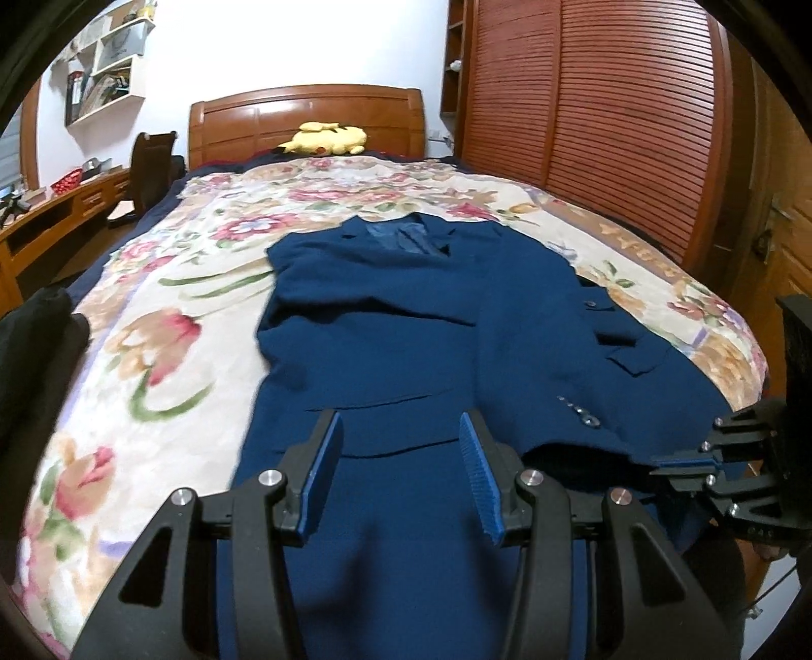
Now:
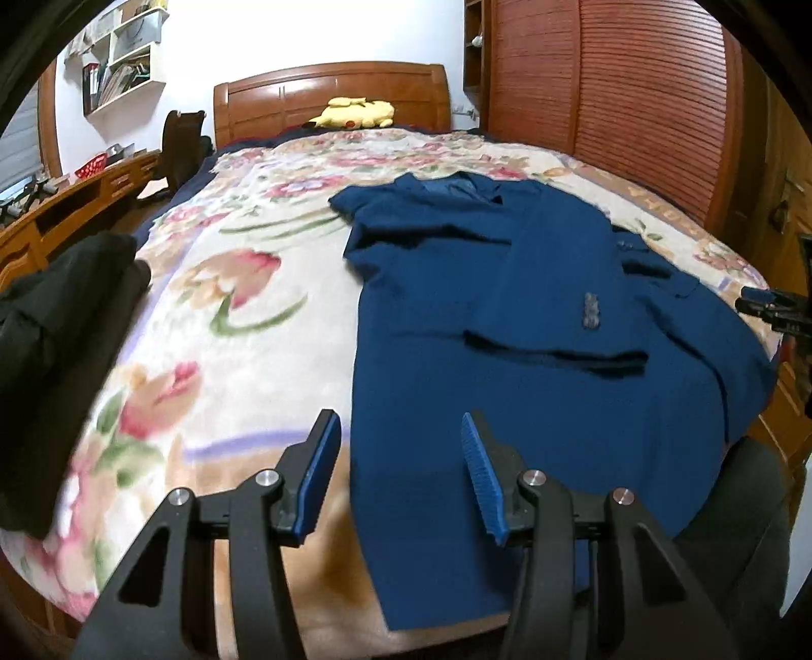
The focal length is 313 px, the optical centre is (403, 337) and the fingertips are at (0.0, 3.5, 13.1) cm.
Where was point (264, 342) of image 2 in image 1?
[169, 434]
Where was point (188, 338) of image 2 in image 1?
[110, 416]
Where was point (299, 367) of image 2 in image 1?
[191, 472]
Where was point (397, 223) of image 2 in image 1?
[315, 293]
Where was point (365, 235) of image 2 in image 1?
[280, 307]
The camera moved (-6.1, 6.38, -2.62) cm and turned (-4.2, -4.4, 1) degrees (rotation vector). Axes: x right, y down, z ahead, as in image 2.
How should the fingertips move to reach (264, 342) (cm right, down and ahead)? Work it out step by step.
Match in image 1: (169, 434)
Lens distortion: too large to triangulate
Estimated depth ≈ 23.6 cm
Right of the camera ≈ -11.3 cm
Down from the camera ≈ 0.4 cm
Offset = (right, down, depth) - fingertips = (-11.3, 0.4, 23.6) - (0.0, 3.5, 13.1) = (-11.3, -3.1, 10.5) cm
Between the fingers? no
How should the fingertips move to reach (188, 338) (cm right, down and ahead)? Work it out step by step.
Match in image 1: (110, 416)
Lens distortion: too large to triangulate
Estimated depth ≈ 23.9 cm
Right of the camera ≈ -19.9 cm
Down from the camera ≈ 0.1 cm
Offset = (right, down, depth) - fingertips = (-19.9, 0.1, 23.9) - (0.0, 3.5, 13.1) = (-19.9, -3.4, 10.8) cm
Between the fingers? no
